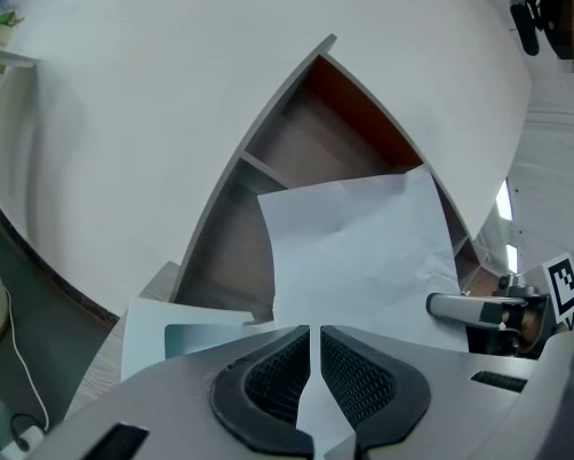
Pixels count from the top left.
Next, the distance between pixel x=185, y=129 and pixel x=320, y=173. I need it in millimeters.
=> 332
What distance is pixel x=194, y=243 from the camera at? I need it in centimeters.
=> 28.9
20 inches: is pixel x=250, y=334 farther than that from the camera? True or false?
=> False
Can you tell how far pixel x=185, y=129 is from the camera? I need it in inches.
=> 13.6
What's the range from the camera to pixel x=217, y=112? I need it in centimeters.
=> 34.4
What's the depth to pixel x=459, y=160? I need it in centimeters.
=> 42.7
